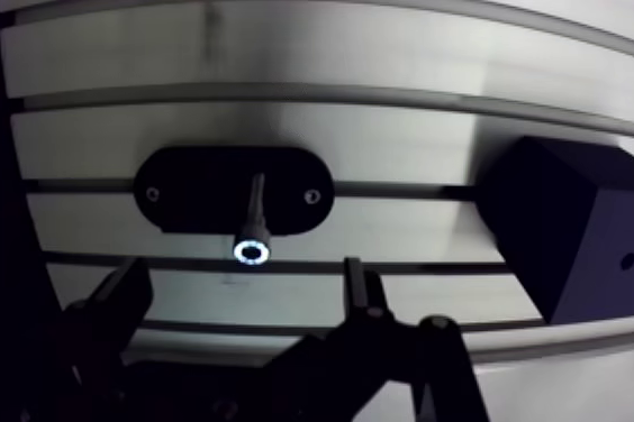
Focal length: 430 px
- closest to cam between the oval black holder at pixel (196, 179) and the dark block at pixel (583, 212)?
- The dark block is closer.
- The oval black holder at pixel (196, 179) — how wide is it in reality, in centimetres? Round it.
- Close to 4 cm.
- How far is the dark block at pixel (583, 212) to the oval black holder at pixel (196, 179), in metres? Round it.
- Looks like 0.18 m.
